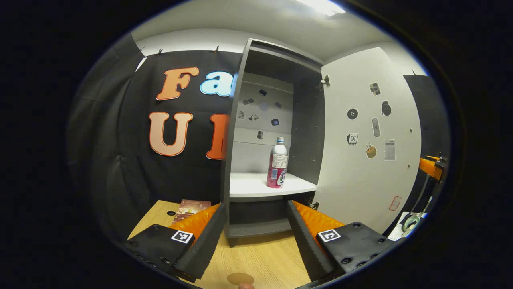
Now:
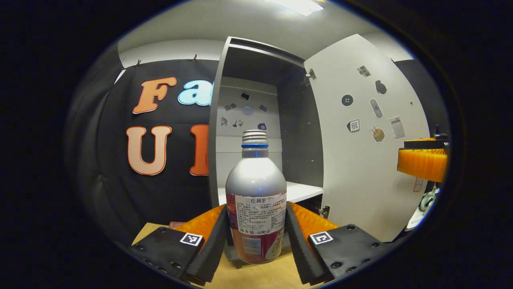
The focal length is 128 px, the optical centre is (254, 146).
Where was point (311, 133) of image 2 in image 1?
[316, 135]
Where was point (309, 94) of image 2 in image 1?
[321, 99]
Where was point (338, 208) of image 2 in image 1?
[324, 205]
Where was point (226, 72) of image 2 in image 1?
[247, 69]
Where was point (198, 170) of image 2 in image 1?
[214, 154]
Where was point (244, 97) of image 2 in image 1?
[262, 93]
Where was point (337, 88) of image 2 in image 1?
[346, 100]
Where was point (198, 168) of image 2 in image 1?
[214, 153]
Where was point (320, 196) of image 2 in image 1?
[313, 192]
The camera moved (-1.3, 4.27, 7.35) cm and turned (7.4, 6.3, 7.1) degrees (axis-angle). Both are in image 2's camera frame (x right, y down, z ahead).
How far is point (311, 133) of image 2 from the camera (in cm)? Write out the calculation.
Same point in image 1: (316, 135)
Lens distortion: too large to triangulate
Depth by eye ≈ 43.7 cm
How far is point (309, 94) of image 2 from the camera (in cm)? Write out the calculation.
Same point in image 1: (321, 99)
Lens distortion: too large to triangulate
Depth by eye ≈ 43.6 cm
